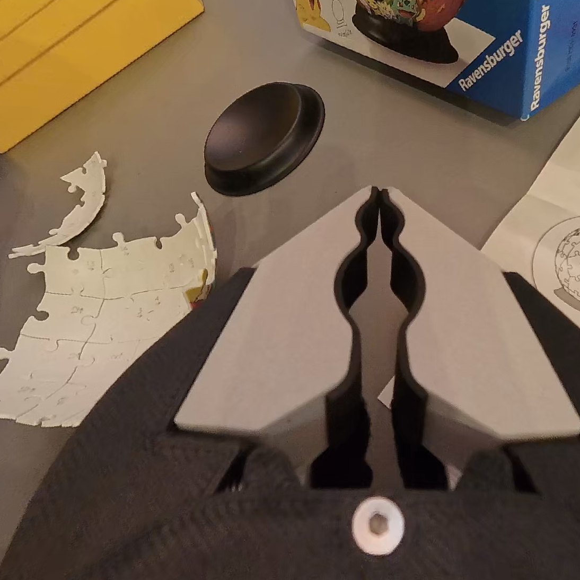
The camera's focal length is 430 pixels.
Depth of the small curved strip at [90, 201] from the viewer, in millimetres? Approx. 354 millimetres
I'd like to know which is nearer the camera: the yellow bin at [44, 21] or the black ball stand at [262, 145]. The black ball stand
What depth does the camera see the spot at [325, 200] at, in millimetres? Approx. 225 millimetres
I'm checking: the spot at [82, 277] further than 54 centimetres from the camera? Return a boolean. False
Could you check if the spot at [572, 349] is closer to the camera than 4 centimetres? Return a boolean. False
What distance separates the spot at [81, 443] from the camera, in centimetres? Approx. 7.3 centimetres
